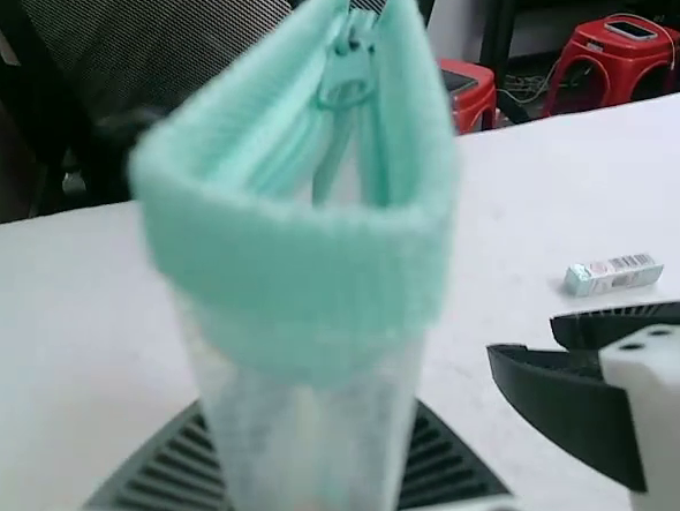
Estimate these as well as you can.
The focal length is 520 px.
Seen from the camera, of the spot at column 156, row 338 and the spot at column 73, row 142 the further one is the spot at column 73, row 142.
Between the spot at column 73, row 142 and the spot at column 539, row 44, the distance is 153.9 centimetres.
Comparing how far the spot at column 485, row 148 and the eraser seen at column 613, row 272 are from the camera, the nearer is the eraser seen at column 613, row 272.
From the lens, the spot at column 452, row 457 is about 11.7 centimetres away.
In camera coordinates, the spot at column 578, row 216 has a depth of 40.7 centimetres.
The spot at column 477, row 215 lies at roughly 41.4 centimetres from the camera.
The range from the camera to the spot at column 539, row 44 is 169.2 centimetres.
